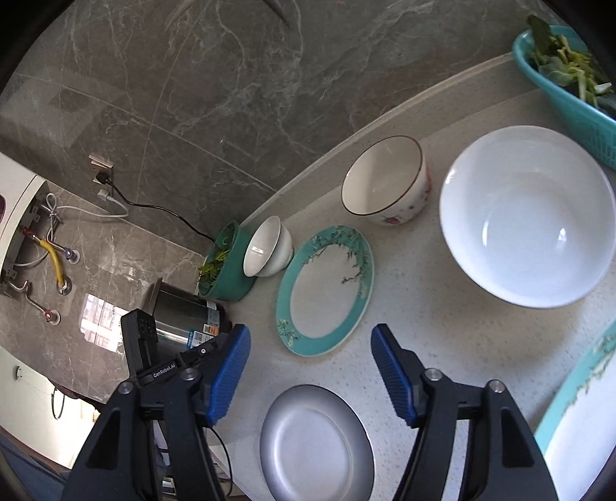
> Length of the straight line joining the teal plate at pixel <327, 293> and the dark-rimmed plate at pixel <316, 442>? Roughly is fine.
8 in
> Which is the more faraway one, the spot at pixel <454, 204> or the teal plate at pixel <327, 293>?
the teal plate at pixel <327, 293>
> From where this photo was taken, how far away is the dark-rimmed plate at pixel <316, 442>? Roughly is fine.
9 in
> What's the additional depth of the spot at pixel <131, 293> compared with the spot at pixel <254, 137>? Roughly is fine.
10 in
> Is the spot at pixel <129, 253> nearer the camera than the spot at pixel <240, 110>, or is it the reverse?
the spot at pixel <240, 110>
